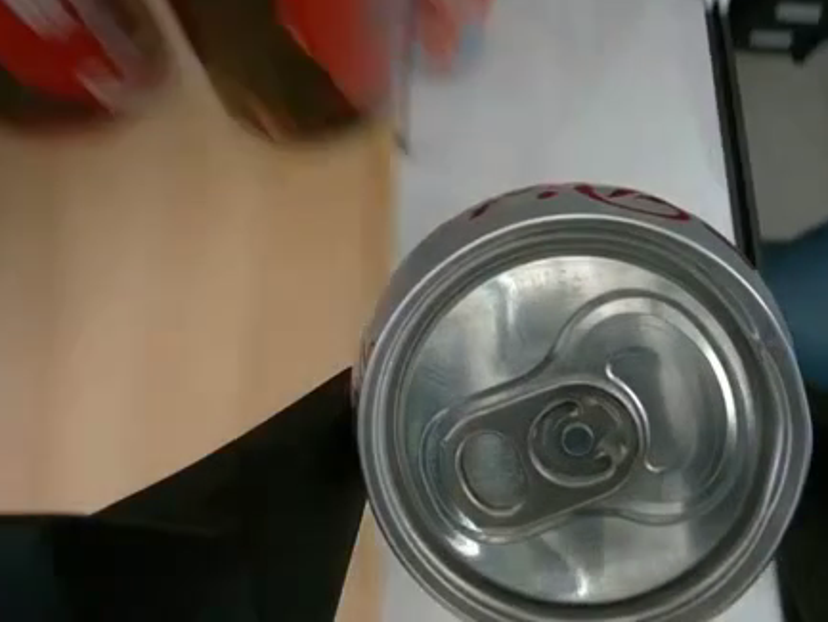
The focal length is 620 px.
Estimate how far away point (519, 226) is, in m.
0.080
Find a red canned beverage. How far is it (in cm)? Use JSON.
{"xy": [12, 6], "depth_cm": 14.3}
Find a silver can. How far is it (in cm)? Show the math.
Pixel: (582, 410)
Edges: (356, 401), (804, 401)
Size in the image = 804 - 356 = 448 px
True size ~ 5.6 cm
Depth = focal length * true size / size in the image = 620 * 5.6 / 448 = 7.8 cm
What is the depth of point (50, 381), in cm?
18.2
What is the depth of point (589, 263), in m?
0.080
